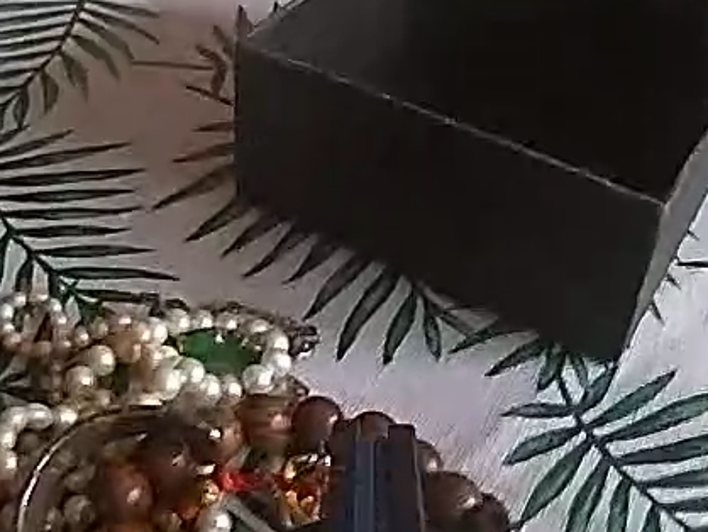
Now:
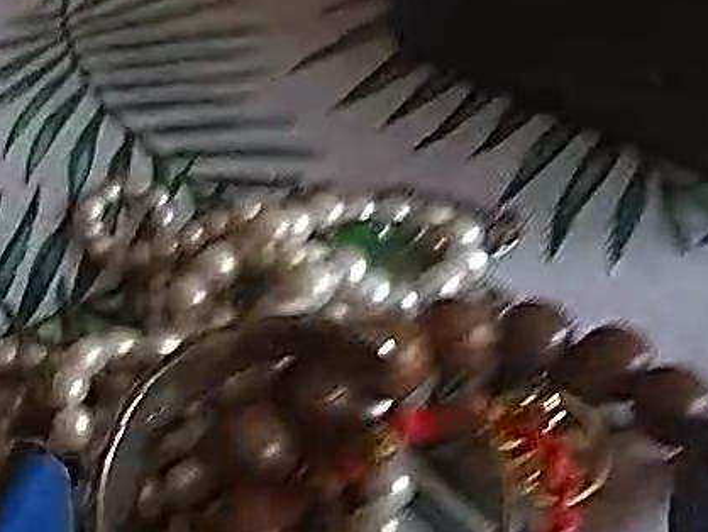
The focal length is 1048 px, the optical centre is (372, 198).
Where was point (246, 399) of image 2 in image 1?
[118, 460]
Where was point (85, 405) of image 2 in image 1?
[12, 451]
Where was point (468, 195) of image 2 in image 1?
[281, 312]
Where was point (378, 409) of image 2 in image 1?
[206, 469]
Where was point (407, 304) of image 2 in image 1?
[232, 393]
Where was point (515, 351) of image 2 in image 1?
[301, 432]
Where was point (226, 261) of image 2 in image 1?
[105, 357]
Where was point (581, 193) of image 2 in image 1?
[366, 312]
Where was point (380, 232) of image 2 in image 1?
[216, 338]
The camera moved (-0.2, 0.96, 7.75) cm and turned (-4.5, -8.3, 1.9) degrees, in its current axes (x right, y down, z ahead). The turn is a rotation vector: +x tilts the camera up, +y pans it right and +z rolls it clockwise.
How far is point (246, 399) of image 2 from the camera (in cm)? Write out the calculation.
Same point in image 1: (118, 460)
Lens distortion: too large to triangulate
Depth by eye: about 15.4 cm
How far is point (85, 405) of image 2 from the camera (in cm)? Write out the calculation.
Same point in image 1: (12, 451)
Lens distortion: too large to triangulate
Depth by eye: about 14.8 cm
